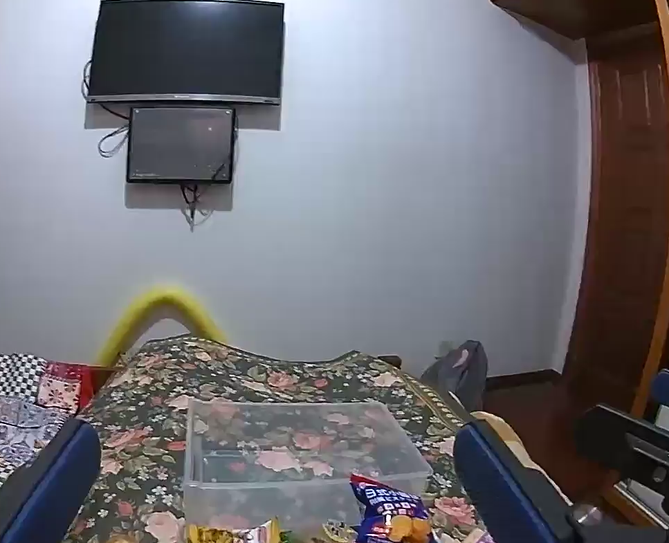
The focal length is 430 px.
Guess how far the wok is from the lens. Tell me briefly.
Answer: I can't see the wok here.
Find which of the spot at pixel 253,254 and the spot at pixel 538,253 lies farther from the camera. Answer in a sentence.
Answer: Measured from the camera, the farther of the spot at pixel 253,254 and the spot at pixel 538,253 is the spot at pixel 538,253.
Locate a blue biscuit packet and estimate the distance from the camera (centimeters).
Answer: 390,522, 32 centimetres
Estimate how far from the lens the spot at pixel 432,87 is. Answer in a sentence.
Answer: The camera is separated from the spot at pixel 432,87 by 176 centimetres.
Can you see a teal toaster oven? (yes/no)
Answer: no
